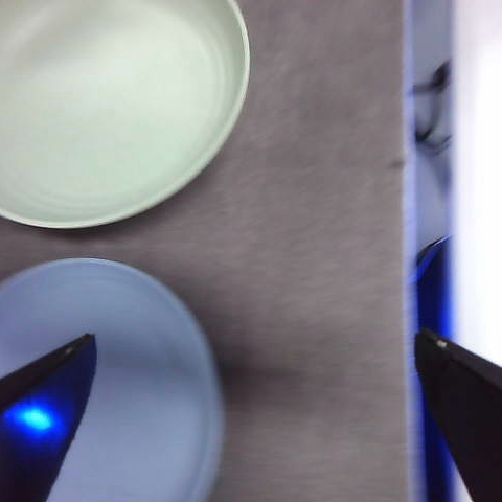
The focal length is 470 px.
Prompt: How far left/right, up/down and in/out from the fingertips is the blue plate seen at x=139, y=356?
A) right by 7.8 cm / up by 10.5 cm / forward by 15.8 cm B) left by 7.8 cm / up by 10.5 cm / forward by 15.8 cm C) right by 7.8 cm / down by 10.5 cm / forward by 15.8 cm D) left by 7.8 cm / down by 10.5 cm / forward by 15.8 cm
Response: D) left by 7.8 cm / down by 10.5 cm / forward by 15.8 cm

